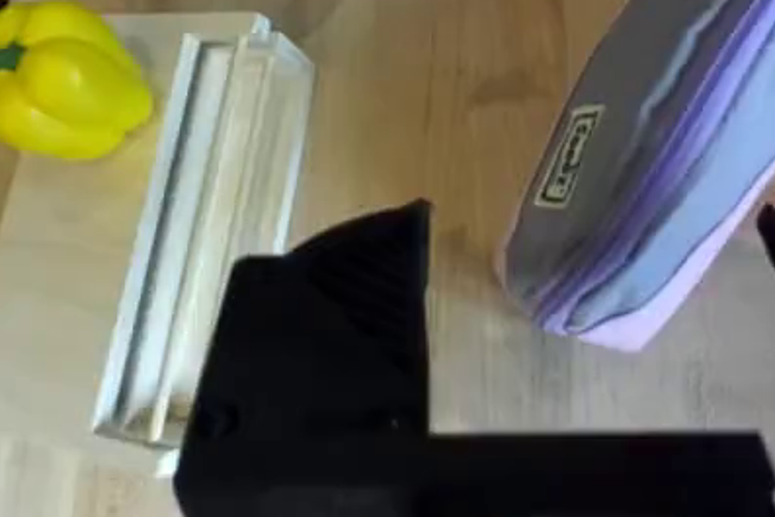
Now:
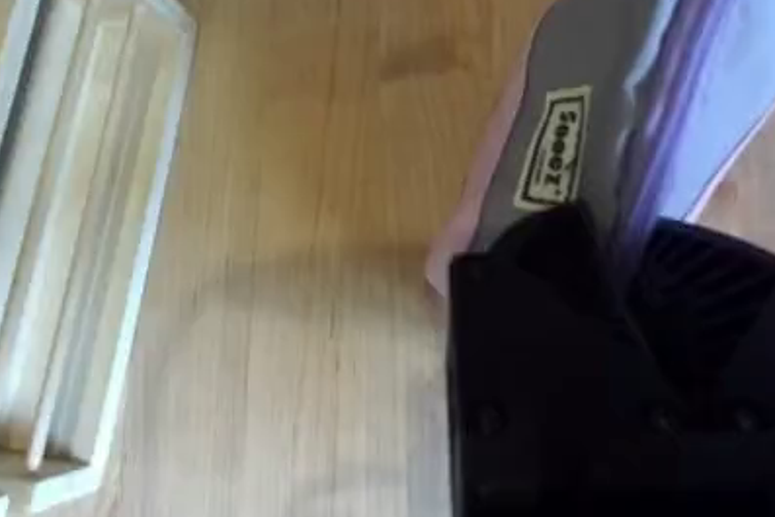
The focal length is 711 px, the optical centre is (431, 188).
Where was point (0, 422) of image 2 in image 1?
[172, 393]
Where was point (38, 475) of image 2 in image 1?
hidden
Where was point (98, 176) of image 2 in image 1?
[240, 195]
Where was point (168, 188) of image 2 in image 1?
[295, 204]
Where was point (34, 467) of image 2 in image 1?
hidden
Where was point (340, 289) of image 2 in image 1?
[437, 288]
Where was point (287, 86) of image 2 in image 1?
[390, 116]
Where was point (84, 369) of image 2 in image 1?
hidden
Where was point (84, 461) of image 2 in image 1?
hidden
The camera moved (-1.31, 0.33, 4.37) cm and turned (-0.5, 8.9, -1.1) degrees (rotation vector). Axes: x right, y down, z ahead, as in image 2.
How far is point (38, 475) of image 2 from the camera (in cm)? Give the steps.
Match in image 1: hidden, so can't triangulate
Depth: about 23.1 cm
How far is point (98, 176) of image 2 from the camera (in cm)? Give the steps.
Match in image 1: (240, 195)
Lens distortion: small
With the camera's turn undone = (240, 195) rotated by (0.5, -8.9, 1.1) degrees = (115, 184)
Shift in x = 115 - 98 = 17 px
Pixels from centre = 115 - 431 = -316 px
Depth = (focal length * move right - pixels from centre * move ahead) / shift = (711 * (-1.31) - (-316) * 4.37) / 17 = (-931.41 - (-1380.92)) / 17 = 449.51 / 17 = 26.4 cm
